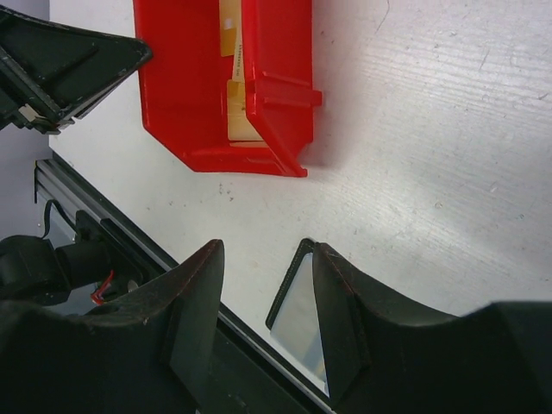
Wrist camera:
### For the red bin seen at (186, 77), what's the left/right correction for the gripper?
6.9 cm to the left, roughly.

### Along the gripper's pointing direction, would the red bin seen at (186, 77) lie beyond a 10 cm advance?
yes

